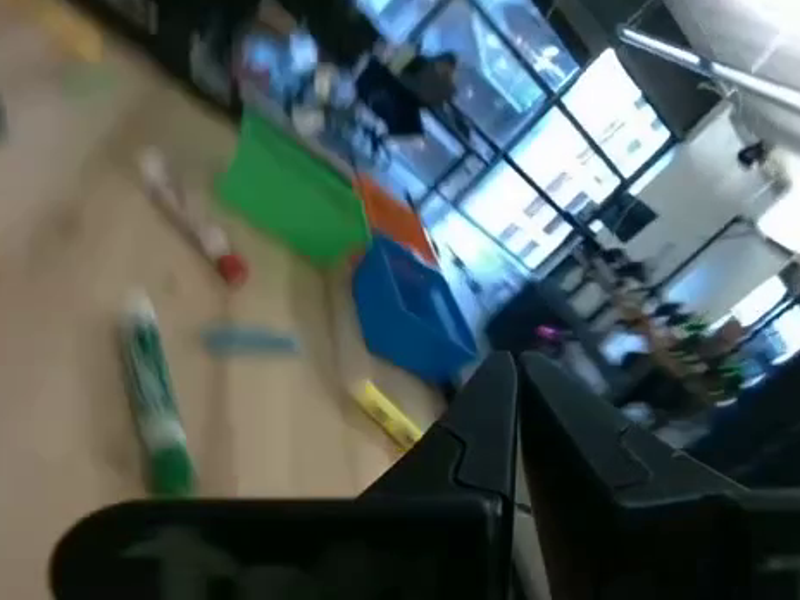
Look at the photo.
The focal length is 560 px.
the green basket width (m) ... 0.141
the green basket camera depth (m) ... 0.505
